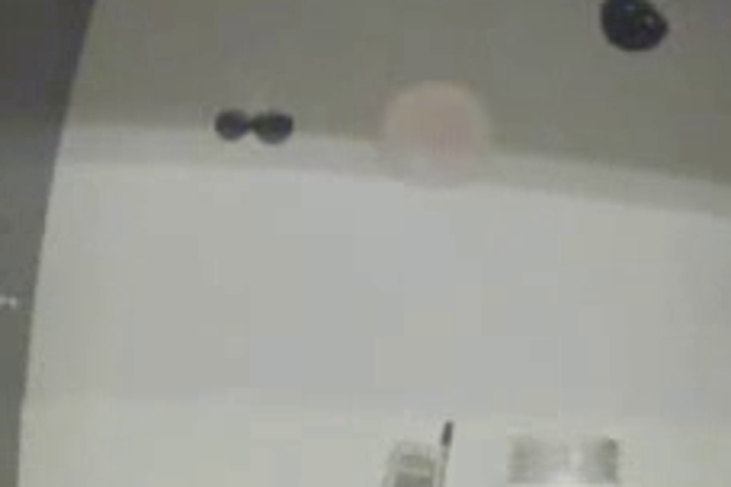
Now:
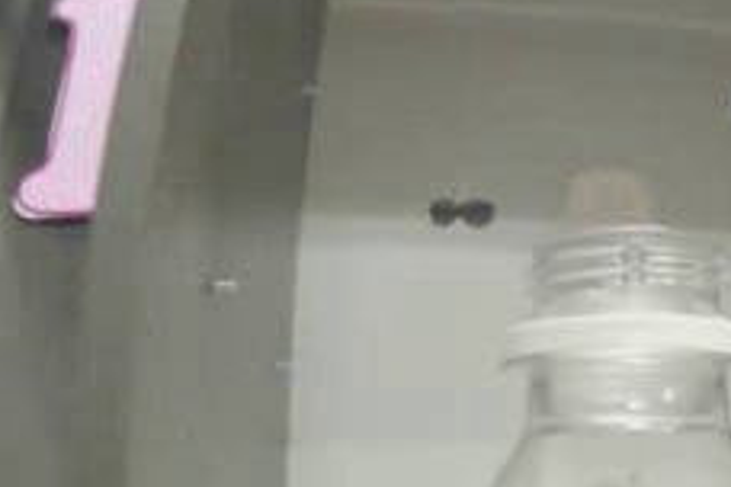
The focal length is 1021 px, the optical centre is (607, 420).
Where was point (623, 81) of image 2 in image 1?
out of view
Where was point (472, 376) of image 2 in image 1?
[253, 328]
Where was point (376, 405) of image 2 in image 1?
[133, 360]
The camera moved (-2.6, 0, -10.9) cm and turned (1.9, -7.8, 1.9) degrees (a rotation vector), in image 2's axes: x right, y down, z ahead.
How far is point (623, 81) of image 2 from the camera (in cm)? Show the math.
Same point in image 1: out of view, so can't triangulate
Estimated depth: about 63.0 cm
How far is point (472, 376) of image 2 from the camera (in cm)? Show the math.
Same point in image 1: (253, 328)
Lens distortion: too large to triangulate
Estimated depth: about 57.8 cm
